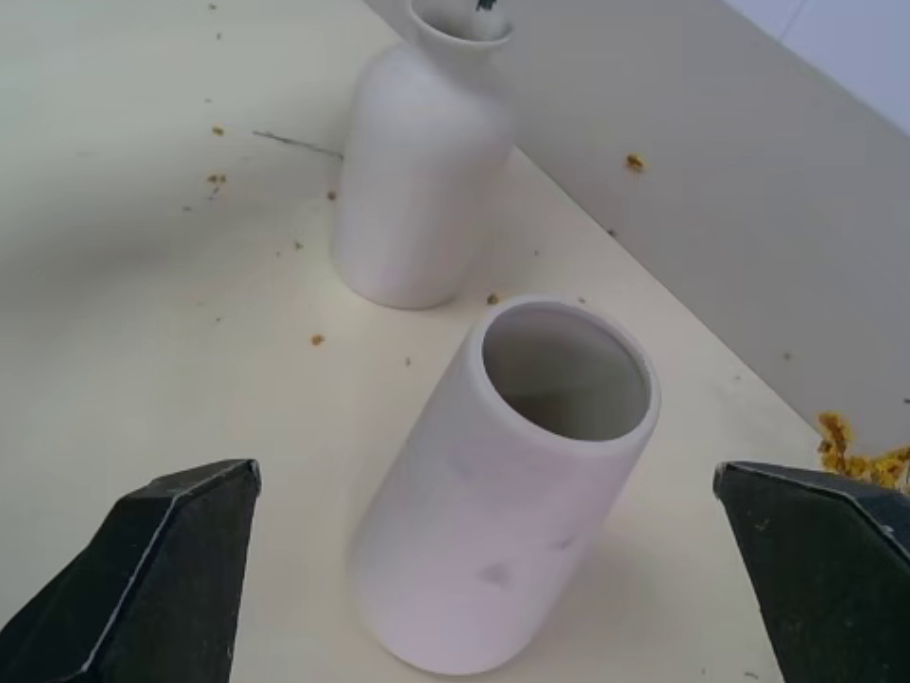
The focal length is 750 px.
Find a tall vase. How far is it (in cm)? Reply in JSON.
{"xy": [433, 126], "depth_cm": 31.4}
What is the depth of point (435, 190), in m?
0.337
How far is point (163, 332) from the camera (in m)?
0.347
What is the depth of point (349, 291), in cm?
39.5
